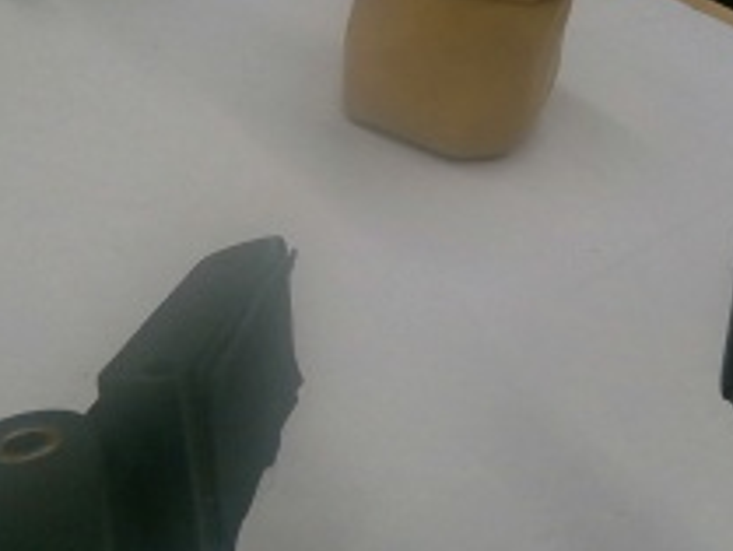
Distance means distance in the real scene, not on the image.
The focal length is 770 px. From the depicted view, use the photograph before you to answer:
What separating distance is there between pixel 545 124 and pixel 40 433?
0.818 ft

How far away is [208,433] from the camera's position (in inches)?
2.86

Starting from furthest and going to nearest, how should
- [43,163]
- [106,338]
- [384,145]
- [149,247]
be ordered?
[384,145] → [43,163] → [149,247] → [106,338]

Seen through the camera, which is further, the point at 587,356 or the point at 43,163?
the point at 43,163

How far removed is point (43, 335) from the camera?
0.576 ft

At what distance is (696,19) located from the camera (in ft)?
1.355

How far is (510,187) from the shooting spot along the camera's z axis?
249 mm

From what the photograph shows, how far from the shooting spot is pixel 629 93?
32.4 cm

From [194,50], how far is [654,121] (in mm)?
184

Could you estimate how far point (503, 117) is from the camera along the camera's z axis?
0.245 metres

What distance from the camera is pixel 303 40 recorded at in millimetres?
310

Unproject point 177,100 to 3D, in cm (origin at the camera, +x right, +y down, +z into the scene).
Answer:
(-6.2, -5.8, 26.0)

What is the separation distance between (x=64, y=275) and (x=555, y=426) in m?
0.121

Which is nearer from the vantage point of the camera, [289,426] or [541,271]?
[289,426]

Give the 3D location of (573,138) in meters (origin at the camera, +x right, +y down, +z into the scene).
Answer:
(0.079, -0.052, 0.282)

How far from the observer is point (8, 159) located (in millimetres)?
223

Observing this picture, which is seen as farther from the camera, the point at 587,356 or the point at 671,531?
the point at 587,356

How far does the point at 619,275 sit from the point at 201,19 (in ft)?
0.638

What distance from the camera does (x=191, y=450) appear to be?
0.071 m

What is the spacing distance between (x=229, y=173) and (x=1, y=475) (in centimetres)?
17.3

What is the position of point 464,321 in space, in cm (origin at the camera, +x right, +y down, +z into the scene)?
(2.6, 1.2, 19.6)

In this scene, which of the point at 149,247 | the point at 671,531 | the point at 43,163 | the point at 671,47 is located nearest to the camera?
the point at 671,531

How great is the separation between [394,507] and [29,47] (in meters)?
0.210
